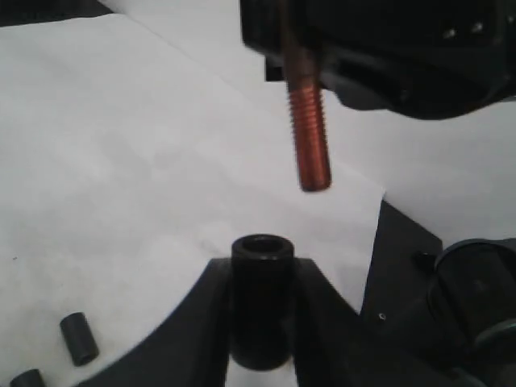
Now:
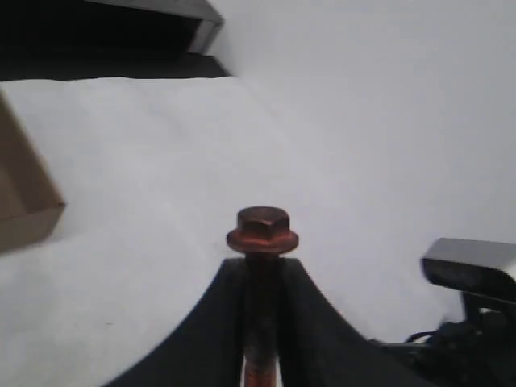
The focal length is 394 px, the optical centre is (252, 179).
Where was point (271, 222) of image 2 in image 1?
moved
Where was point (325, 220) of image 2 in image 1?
[235, 143]
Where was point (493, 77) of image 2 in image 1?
out of view
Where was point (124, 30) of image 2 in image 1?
out of view
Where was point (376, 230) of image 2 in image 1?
[290, 144]
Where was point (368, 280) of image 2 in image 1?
[286, 188]
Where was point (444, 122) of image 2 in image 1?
hidden
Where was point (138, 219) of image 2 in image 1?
[15, 170]
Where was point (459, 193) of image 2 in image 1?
hidden
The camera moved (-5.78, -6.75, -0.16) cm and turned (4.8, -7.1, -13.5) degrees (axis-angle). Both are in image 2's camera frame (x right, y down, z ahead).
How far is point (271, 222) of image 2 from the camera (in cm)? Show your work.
Match in image 1: it moved, so can't triangulate
Estimated depth ≈ 10.5 cm
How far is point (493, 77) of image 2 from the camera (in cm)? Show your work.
Match in image 1: out of view, so can't triangulate
Estimated depth ≈ 56.4 cm
